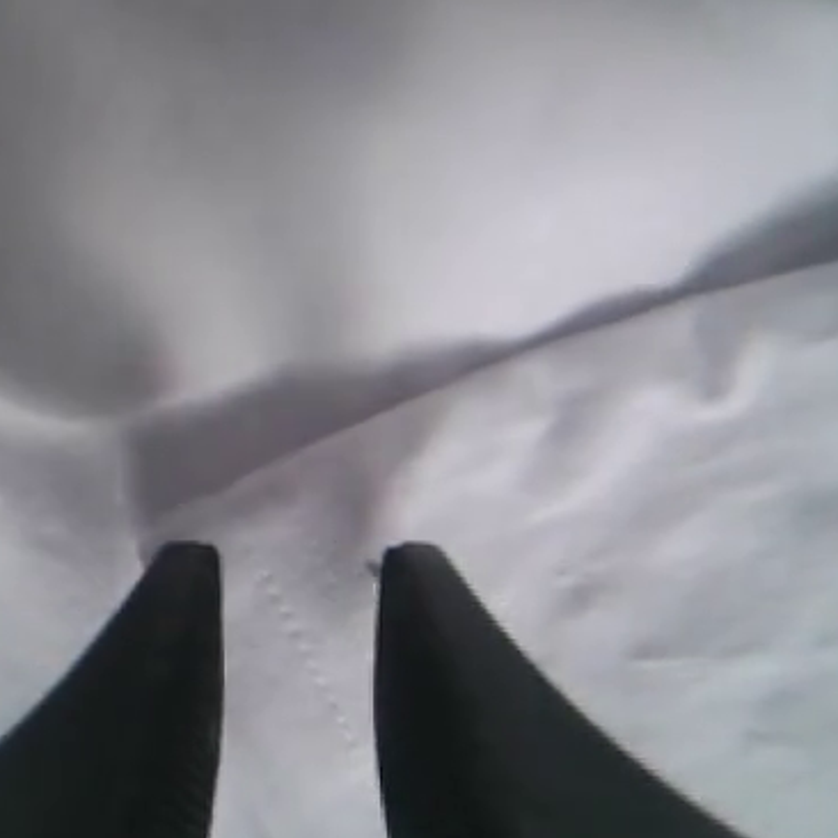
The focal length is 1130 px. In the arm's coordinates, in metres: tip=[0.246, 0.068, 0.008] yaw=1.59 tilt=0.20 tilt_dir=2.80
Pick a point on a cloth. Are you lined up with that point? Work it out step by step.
Cloth: pixel (12, 140)
Spot straight below the gripper: (281, 560)
Offset right in the picture ≈ -0.031 m
Offset up in the picture ≈ 0.049 m
Picture right, in the arm's axes = (cos(yaw), sin(yaw)) = (cos(1.59), sin(1.59)) = (-0.019, 1.000)
Picture up, in the arm's axes = (-sin(yaw), cos(yaw)) = (-1.000, -0.019)
Move = offset right × picture right + offset up × picture up = -0.031 × (-0.019, 1.000) + 0.049 × (-1.000, -0.019) = (-0.048, -0.032) m
New position = tip + move = (0.246, 0.068) + (-0.048, -0.032) = (0.198, 0.036) m
Length of the move = √((-0.048)² + (-0.032)²) = 0.058 m
Lined up (within 0.02 m)? 0.058 ≥ 0.02, so no
